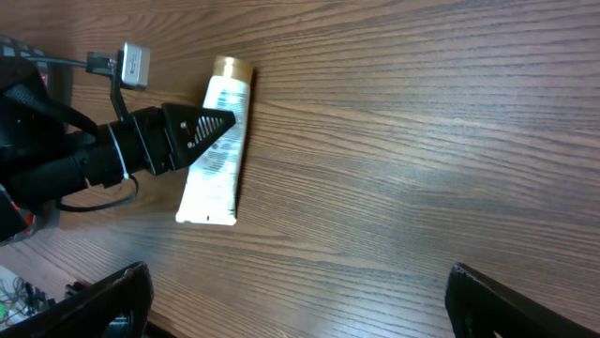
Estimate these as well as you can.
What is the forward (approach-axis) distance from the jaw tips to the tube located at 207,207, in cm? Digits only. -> 27.6
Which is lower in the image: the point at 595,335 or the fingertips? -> the point at 595,335
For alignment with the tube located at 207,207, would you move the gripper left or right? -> left
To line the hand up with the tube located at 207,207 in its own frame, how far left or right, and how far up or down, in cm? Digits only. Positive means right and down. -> [-12.2, 14.6]
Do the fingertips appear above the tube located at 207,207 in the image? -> no
